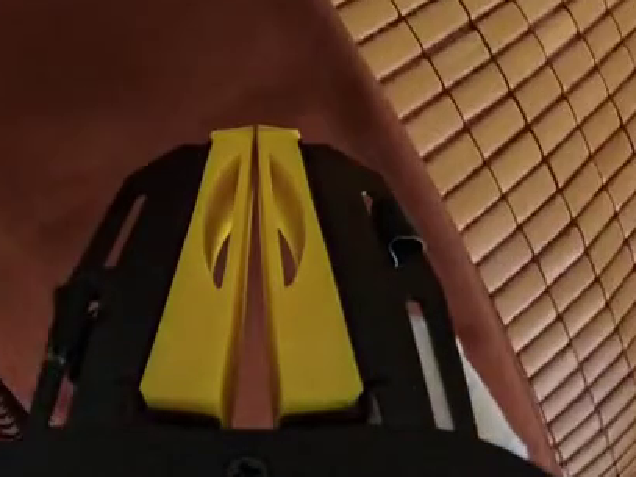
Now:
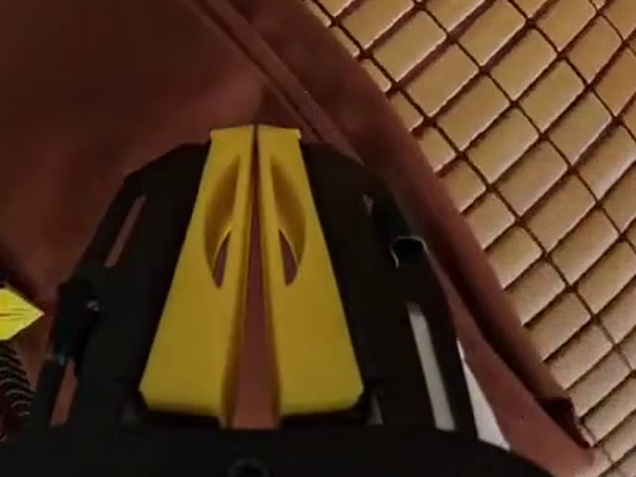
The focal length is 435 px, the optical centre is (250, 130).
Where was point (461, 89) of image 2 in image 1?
[462, 174]
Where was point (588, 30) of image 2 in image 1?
[567, 139]
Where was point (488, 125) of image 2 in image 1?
[476, 210]
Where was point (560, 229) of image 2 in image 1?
[514, 304]
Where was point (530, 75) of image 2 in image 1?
[516, 171]
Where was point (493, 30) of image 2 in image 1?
[495, 125]
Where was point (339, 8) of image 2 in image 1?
[371, 73]
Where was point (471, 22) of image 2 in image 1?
[480, 114]
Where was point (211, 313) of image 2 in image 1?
on the gripper
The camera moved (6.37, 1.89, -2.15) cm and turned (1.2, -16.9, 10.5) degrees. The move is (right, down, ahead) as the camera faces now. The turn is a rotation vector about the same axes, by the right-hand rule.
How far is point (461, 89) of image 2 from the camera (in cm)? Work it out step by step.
Same point in image 1: (462, 174)
Lens distortion: too large to triangulate
Depth by eye ≈ 17.9 cm
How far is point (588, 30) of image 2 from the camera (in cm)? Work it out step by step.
Same point in image 1: (567, 139)
Lens distortion: too large to triangulate
Depth by eye ≈ 16.5 cm
